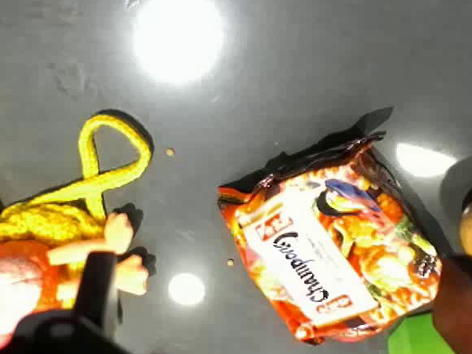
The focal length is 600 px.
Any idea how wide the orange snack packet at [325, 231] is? Somewhere near 0.127 meters.
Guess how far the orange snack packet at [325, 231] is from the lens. Roughly 0.452 meters.
